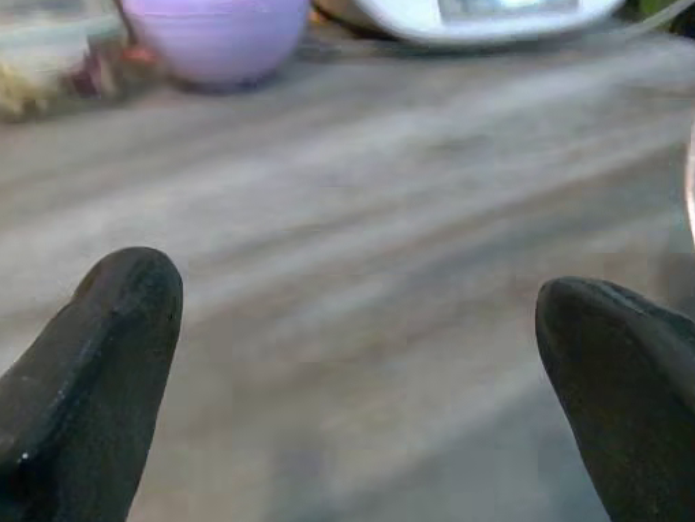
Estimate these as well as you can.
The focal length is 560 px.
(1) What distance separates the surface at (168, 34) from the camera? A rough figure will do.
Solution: The camera is 35 cm from the surface at (168, 34).
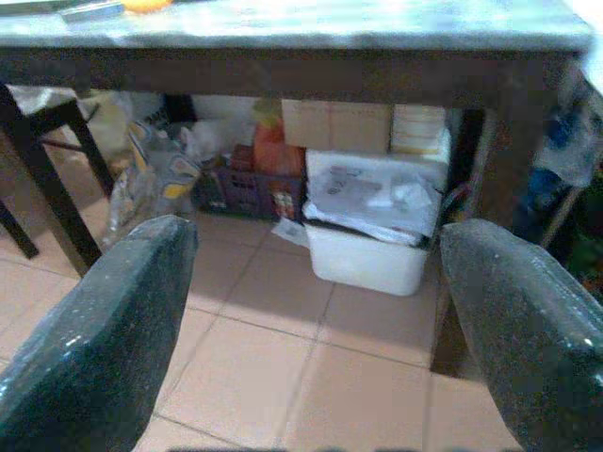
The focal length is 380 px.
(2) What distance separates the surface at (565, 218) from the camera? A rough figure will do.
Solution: The camera is 85 cm from the surface at (565, 218).
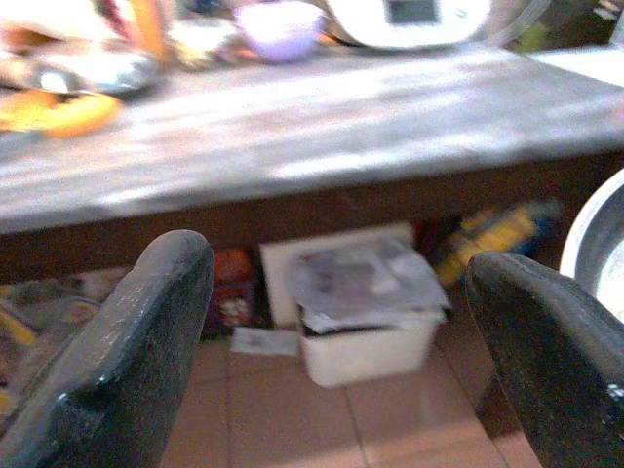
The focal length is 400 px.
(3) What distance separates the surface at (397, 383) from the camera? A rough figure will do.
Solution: The camera is 92 cm from the surface at (397, 383).
